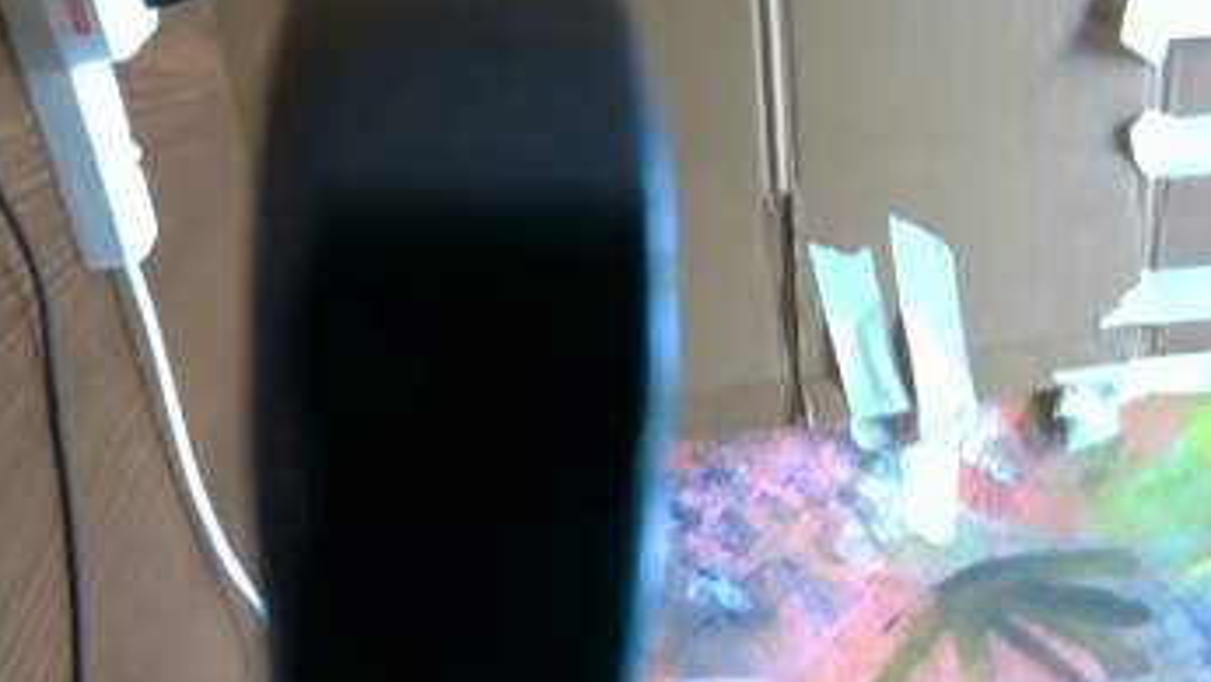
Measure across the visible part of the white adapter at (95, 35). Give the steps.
Real size: about 6.6 cm
Endpoints: (20, 60), (157, 16)
Size in pixels = sqrt((157 - 20)^2 + (60 - 16)^2) = 144 px
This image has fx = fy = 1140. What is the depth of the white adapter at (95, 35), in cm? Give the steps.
Distance from the camera = focal length * real size / size in pixels = 1140 * 6.6 / 144 = 52.2 cm
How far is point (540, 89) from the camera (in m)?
0.051
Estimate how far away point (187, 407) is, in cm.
69.3
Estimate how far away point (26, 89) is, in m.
0.534
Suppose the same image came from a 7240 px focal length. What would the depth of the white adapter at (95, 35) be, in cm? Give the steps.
Distance from the camera = focal length * real size / size in pixels = 7240 * 6.6 / 144 = 331.8 cm
